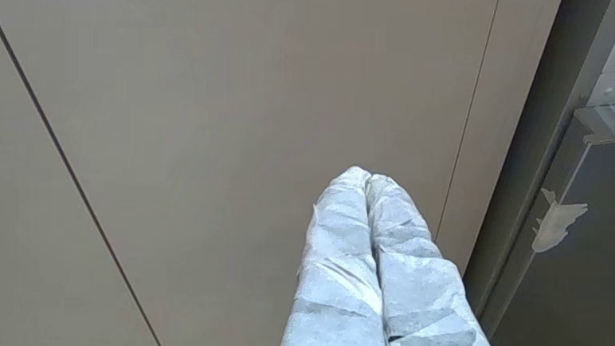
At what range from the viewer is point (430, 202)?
0.714 m

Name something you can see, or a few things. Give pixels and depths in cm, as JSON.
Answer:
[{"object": "beige cabinet door", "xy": [168, 125], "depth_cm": 55.7}]

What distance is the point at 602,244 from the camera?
0.700 metres

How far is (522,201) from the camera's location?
2.271 feet

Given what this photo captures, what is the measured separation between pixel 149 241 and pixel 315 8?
37.4 cm

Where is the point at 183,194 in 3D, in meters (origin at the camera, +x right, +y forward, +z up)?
(-0.151, 0.632, -0.026)

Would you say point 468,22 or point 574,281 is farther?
point 574,281

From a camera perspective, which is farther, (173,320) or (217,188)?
(173,320)

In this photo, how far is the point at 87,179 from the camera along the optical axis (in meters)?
0.592

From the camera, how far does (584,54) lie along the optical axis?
0.560m

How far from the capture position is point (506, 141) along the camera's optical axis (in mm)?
658

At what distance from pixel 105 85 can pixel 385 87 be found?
11.04 inches

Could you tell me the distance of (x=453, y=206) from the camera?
731mm

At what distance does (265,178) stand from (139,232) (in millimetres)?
179

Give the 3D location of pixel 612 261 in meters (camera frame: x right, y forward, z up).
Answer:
(0.433, 0.736, -0.125)

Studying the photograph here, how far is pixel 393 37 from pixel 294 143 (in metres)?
0.160

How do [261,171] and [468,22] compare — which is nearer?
[468,22]

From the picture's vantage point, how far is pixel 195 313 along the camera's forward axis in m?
0.829
